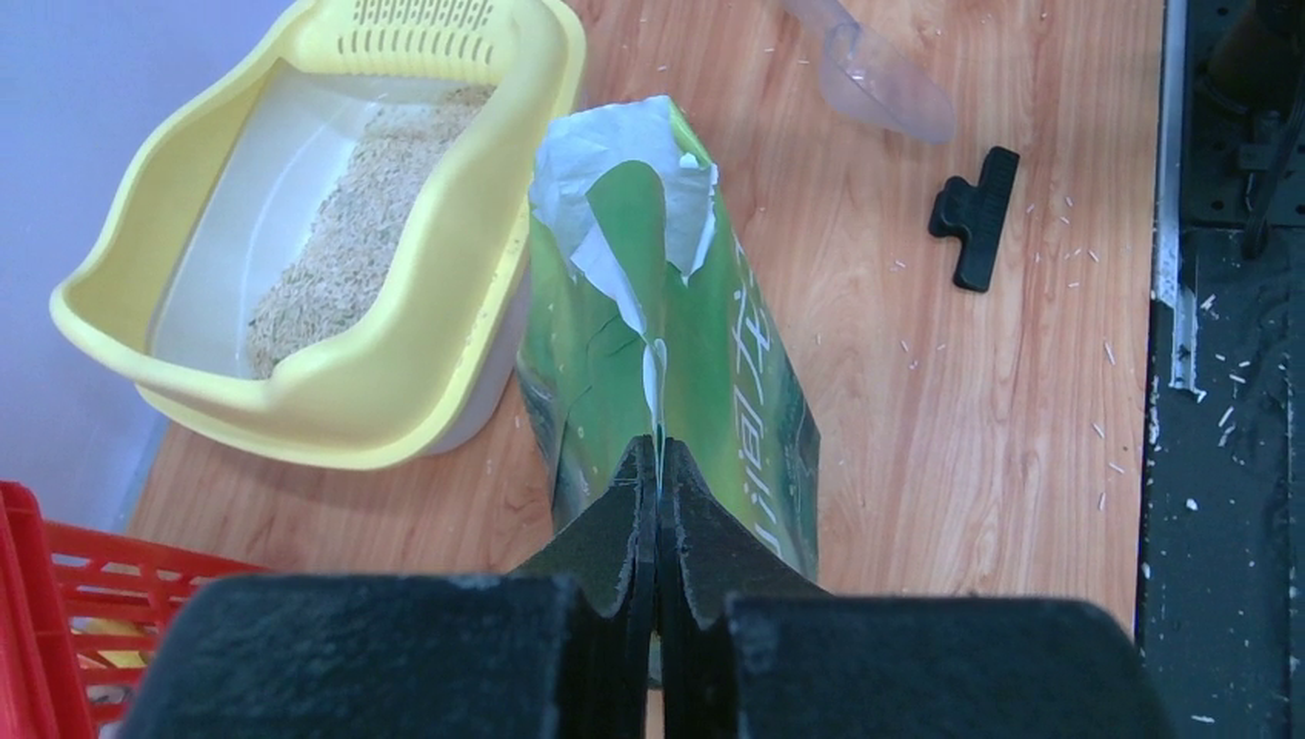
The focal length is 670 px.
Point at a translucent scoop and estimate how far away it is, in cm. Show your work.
Position in the image: (876, 88)
Opposite edges: (834, 108), (888, 43)
Apparent size = √((888 - 834)² + (108 - 43)²) = 85 px
Actual size ≈ 6.5 cm
Depth = focal length × actual size / apparent size = 670 × 6.5 / 85 = 51.2 cm
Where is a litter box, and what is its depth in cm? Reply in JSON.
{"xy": [387, 391], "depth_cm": 36.2}
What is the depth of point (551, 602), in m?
0.034
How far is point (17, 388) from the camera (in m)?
0.486
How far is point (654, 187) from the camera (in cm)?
17.3
